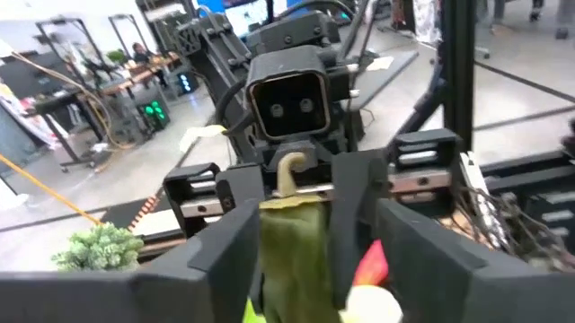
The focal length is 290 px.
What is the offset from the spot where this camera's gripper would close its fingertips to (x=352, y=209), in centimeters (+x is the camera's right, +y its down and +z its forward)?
(2.0, 0.3, 3.1)

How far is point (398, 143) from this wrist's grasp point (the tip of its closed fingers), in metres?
0.089

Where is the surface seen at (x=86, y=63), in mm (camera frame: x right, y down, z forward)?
(-3049, -1517, 4316)

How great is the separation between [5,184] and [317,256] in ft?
16.599

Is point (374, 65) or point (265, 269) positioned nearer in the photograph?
point (265, 269)

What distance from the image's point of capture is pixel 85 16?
4.694m

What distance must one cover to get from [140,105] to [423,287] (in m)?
5.103

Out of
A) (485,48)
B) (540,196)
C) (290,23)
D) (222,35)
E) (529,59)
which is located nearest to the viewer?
(290,23)

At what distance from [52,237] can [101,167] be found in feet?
4.758

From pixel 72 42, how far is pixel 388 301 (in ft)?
19.579

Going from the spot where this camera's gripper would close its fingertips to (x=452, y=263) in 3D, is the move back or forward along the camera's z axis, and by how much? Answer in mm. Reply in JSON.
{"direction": "back", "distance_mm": 47}

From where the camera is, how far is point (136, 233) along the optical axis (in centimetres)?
70.5

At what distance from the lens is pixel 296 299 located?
0.117 m

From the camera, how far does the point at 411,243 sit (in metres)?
0.079

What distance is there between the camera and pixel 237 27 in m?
1.196

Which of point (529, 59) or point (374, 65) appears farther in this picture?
point (529, 59)

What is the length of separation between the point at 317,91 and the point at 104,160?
474.0 cm

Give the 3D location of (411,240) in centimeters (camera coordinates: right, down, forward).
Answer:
(3.3, 2.1, 7.9)

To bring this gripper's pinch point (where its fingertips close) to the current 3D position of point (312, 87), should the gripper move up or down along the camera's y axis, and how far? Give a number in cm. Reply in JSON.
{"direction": "up", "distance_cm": 6.5}

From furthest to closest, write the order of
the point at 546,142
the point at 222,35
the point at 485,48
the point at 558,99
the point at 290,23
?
the point at 485,48, the point at 558,99, the point at 546,142, the point at 222,35, the point at 290,23

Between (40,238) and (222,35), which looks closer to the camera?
(222,35)

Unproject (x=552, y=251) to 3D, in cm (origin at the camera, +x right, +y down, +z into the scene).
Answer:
(28.8, 9.6, 31.6)

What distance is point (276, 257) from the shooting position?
12.0cm

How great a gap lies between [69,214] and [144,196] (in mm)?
827

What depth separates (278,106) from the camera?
0.182 meters

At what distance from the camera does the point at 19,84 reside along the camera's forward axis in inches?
139.49

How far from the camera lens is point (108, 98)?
14.253 feet
